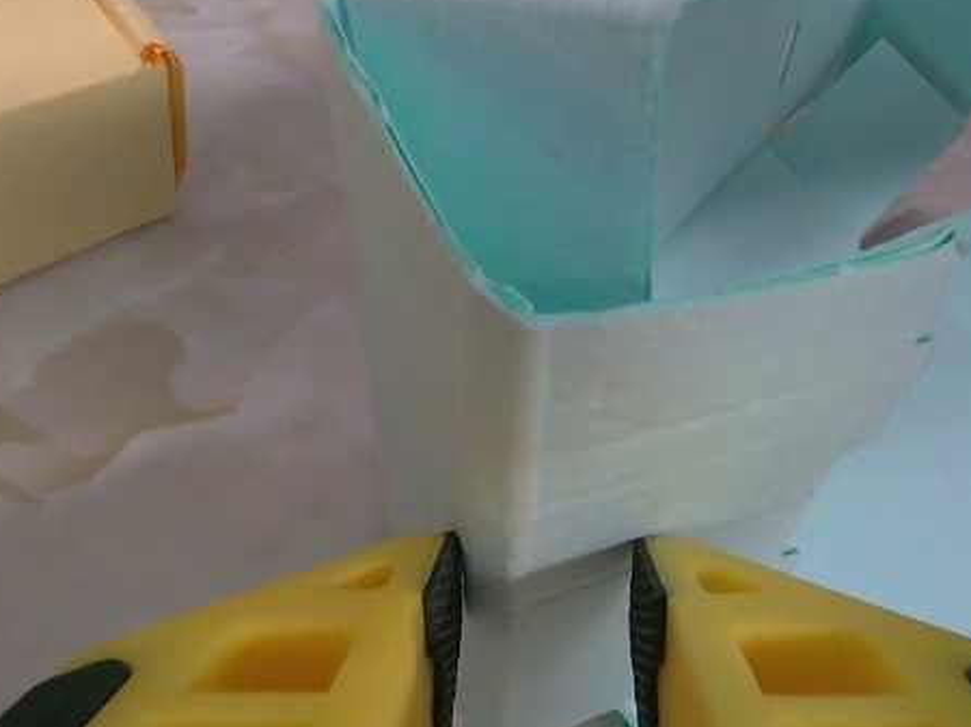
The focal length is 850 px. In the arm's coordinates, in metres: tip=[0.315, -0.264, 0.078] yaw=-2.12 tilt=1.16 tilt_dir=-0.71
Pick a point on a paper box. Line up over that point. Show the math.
Paper box: at (24, 111)
Spot straight below the gripper: (547, 577)
Offset right in the picture ≈ -0.080 m
Offset up in the picture ≈ 0.071 m
Picture right, in the arm's axes = (cos(yaw), sin(yaw)) = (cos(-2.12), sin(-2.12)) = (-0.522, -0.853)
Picture up, in the arm's axes = (-sin(yaw), cos(yaw)) = (0.853, -0.522)
Move = offset right · picture right + offset up · picture up = -0.080 · (-0.522, -0.853) + 0.071 · (0.853, -0.522) = (0.102, 0.031) m
Goal = tip + move = (0.315, -0.264) + (0.102, 0.031) = (0.417, -0.233) m
Distance to move = √(0.102² + 0.031²) = 0.107 m
Already lined up (within 0.02 m)? 0.107 ≥ 0.02, so no
